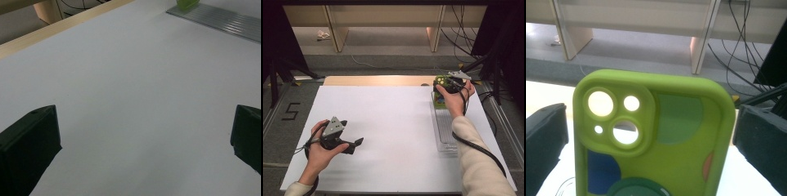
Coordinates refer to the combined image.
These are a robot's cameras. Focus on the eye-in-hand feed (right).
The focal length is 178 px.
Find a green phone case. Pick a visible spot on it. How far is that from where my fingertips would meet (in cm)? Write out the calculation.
Where the fingertips would meet: at (647, 108), depth ≈ 11.2 cm
Green phone case: at (652, 138), depth ≈ 8.8 cm
Ahead = object depth - fingertip depth = 8.8 - 11.2 = -2.4 cm
Right of the fingertips ≈ 0.1 cm
Down from the fingertips ≈ 1.3 cm
Total distance = √(ahead² + right² + down²) = √((-2.4)² + 0.1² + 1.3²) = 2.7 cm
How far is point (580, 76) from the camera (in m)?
1.46
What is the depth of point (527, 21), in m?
1.49
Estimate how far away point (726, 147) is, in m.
0.08
